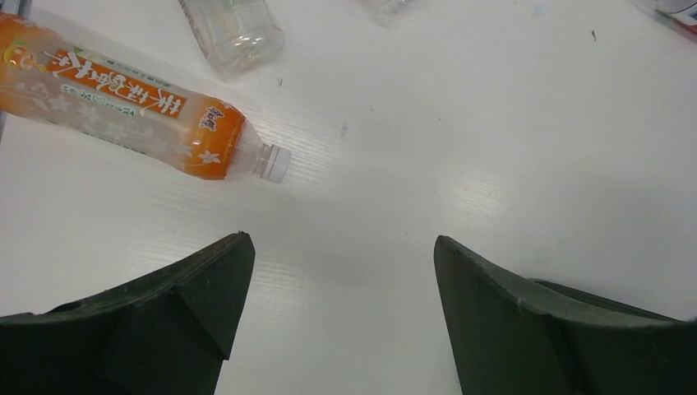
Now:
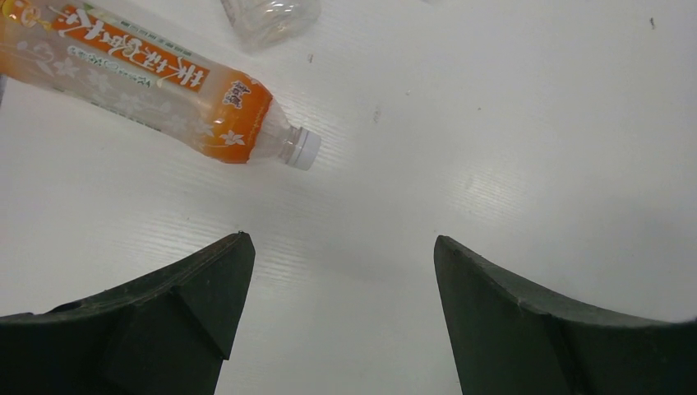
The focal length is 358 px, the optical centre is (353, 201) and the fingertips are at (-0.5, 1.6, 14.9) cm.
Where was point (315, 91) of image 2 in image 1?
[286, 111]
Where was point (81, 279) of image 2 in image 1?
[75, 287]
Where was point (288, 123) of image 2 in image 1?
[260, 141]
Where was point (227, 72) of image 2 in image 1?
[202, 99]
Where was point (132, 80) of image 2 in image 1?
[118, 110]
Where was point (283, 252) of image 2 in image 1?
[265, 259]
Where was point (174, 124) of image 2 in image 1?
[156, 147]
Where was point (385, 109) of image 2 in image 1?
[352, 124]
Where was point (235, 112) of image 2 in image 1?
[210, 134]
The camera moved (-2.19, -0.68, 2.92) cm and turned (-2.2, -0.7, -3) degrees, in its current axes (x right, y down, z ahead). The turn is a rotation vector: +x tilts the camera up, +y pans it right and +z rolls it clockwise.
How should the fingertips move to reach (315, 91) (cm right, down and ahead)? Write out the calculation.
Match in image 1: (286, 111)
Lens distortion: small
With the camera's turn undone = (286, 111) rotated by (2.2, 0.7, 3) degrees = (295, 93)
Disparity in x = 295 - 315 = -20 px
Pixels from centre = 295 - 353 = -58 px
Depth = (focal length × move right - pixels from centre × move ahead) / disparity = (358 × (-2.19) - (-58) × 2.92) / (-20) = (-784.02 - (-169.36)) / (-20) = -614.66 / (-20) = 30.7 cm
Right of the camera = (x - centre x) × depth / focal length = (315 - 353) × 30.7 / 358 = -3.3 cm
Down from the camera = (y - centre y) × depth / focal length = (91 - 201) × 30.7 / 358 = -9.4 cm
Offset = (right, down, depth) - fingertips = (-3.3, -9.4, 30.7) - (-0.5, 1.6, 14.9) = (-2.8, -11.0, 15.8) cm
Would the fingertips close on that exact spot? no
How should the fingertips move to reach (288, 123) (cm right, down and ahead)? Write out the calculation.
Match in image 1: (260, 141)
Lens distortion: small
With the camera's turn undone = (260, 141) rotated by (2.2, 0.7, 3) degrees = (268, 122)
Disparity in x = 268 - 288 = -20 px
Pixels from centre = 268 - 353 = -85 px
Depth = (focal length × move right - pixels from centre × move ahead) / disparity = (358 × (-2.19) - (-85) × 2.92) / (-20) = (-784.02 - (-248.2)) / (-20) = -535.82 / (-20) = 26.8 cm
Right of the camera = (x - centre x) × depth / focal length = (288 - 353) × 26.8 / 358 = -4.9 cm
Down from the camera = (y - centre y) × depth / focal length = (123 - 201) × 26.8 / 358 = -5.8 cm
Offset = (right, down, depth) - fingertips = (-4.9, -5.8, 26.8) - (-0.5, 1.6, 14.9) = (-4.4, -7.4, 11.9) cm
Would the fingertips close on that exact spot? no
